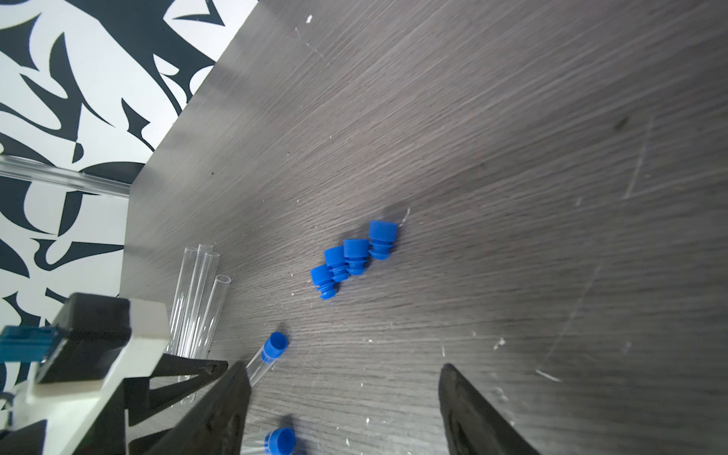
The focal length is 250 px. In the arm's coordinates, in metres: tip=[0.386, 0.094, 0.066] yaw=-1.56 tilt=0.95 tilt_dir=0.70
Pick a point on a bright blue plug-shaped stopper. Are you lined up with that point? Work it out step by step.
Bright blue plug-shaped stopper: pixel (322, 277)
Spot straight below the gripper: (422, 351)
Gap right in the image ~ -0.062 m
Gap up in the image ~ 0.037 m
Image right, in the arm's axes = (cos(yaw), sin(yaw)) = (cos(-1.56), sin(-1.56)) = (0.011, -1.000)
Image up, in the arm's axes = (-sin(yaw), cos(yaw)) = (1.000, 0.011)
Move = gap right * image right + gap up * image up = -0.062 * (0.011, -1.000) + 0.037 * (1.000, 0.011) = (0.036, 0.062) m
Target = tip + move = (0.386, 0.094) + (0.036, 0.062) = (0.422, 0.156) m
Length of the move = sqrt(0.036**2 + 0.062**2) = 0.072 m
Lined up (within 0.02 m)? 0.072 >= 0.02, so no
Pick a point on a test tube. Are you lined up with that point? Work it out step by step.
Test tube: pixel (271, 349)
Spot straight below the gripper: (422, 351)
Gap right in the image ~ -0.118 m
Gap up in the image ~ -0.013 m
Image right, in the arm's axes = (cos(yaw), sin(yaw)) = (cos(-1.56), sin(-1.56)) = (0.011, -1.000)
Image up, in the arm's axes = (-sin(yaw), cos(yaw)) = (1.000, 0.011)
Move = gap right * image right + gap up * image up = -0.118 * (0.011, -1.000) + (-0.013) * (1.000, 0.011) = (-0.014, 0.118) m
Target = tip + move = (0.386, 0.094) + (-0.014, 0.118) = (0.372, 0.212) m
Length of the move = sqrt((-0.014)**2 + 0.118**2) = 0.119 m
Lined up (within 0.02 m)? 0.119 >= 0.02, so no
